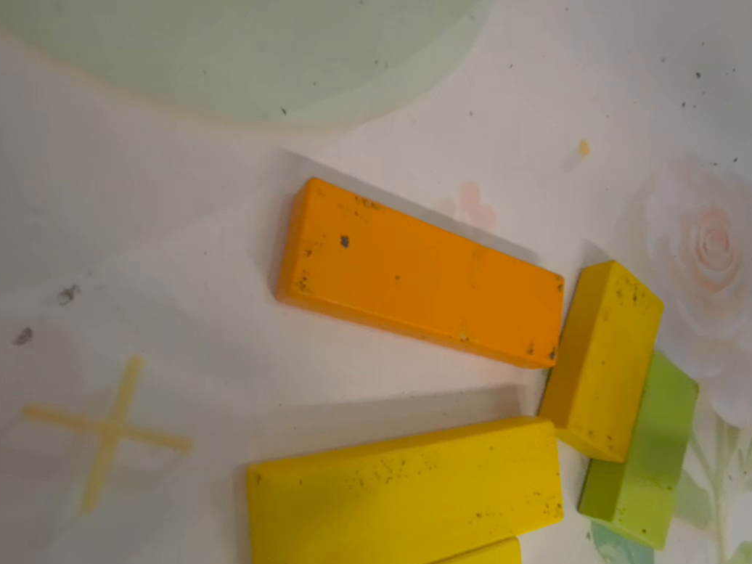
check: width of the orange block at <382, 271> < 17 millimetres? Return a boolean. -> false
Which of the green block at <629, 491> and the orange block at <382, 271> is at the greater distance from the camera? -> the green block
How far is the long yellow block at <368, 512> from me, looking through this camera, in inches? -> approx. 4.8 inches
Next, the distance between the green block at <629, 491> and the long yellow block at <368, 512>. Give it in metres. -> approx. 0.101 metres
